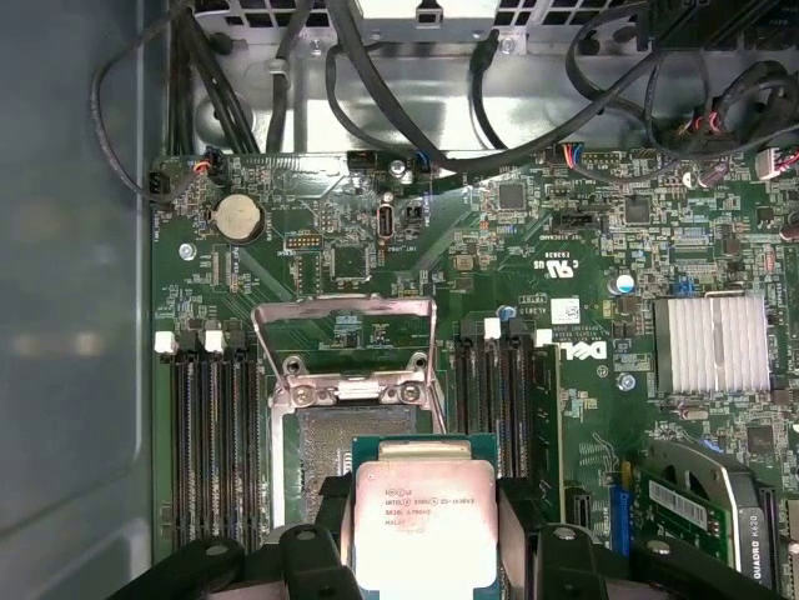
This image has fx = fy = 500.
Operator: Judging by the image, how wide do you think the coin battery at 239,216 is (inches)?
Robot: 0.9 in or so.
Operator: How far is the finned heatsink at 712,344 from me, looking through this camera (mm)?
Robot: Around 215 mm.
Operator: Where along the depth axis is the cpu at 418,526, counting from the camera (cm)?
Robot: Close to 14.3 cm.
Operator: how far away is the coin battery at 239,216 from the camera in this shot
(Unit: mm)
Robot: About 216 mm.
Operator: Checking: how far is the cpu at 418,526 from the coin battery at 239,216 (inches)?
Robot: Somewhere around 5.8 in.
